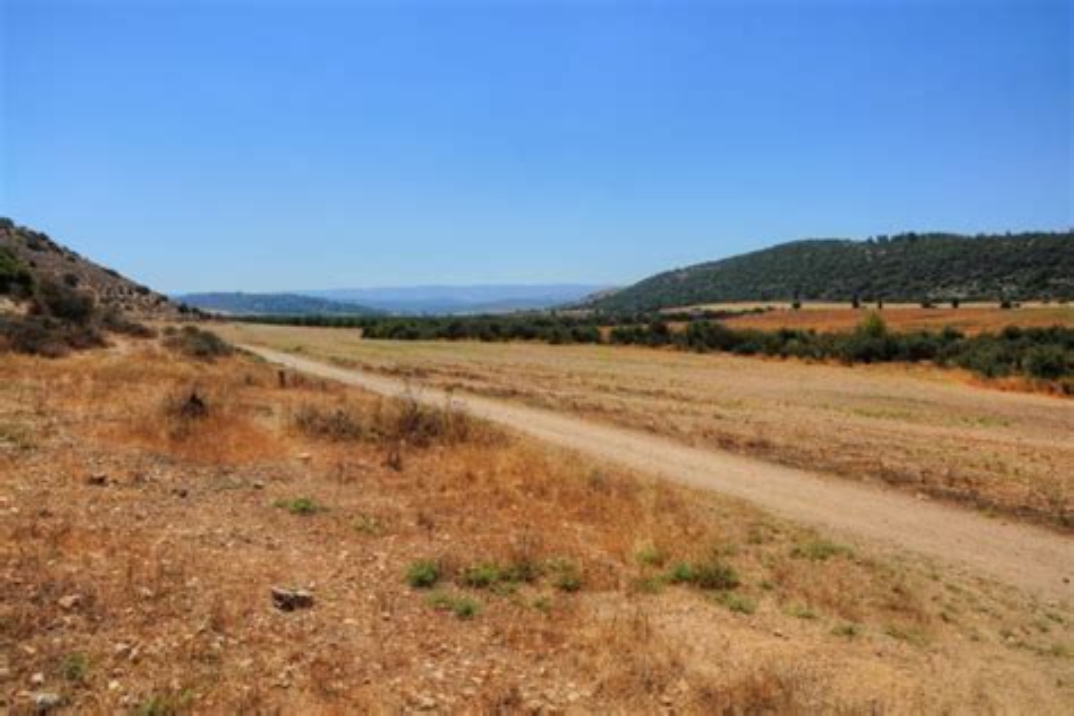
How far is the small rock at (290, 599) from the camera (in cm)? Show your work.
Edges: (270, 597), (314, 600)
Real span ≈ 36.5 cm
Span in pixels = √((314 − 270)² + (600 − 597)²) = 44 px
Focal length ≈ 810 px
Distance from the camera = focal length × real span / span in pixels = 810 × 36.5 / 44 = 671.9 cm
